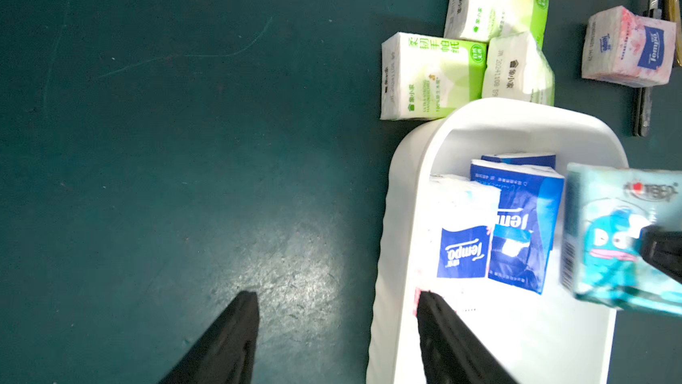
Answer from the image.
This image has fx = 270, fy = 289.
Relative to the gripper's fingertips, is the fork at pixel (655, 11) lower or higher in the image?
higher
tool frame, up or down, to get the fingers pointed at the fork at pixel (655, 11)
up
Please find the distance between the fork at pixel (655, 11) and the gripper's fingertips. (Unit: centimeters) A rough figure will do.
39
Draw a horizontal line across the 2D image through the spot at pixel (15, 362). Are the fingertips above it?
yes
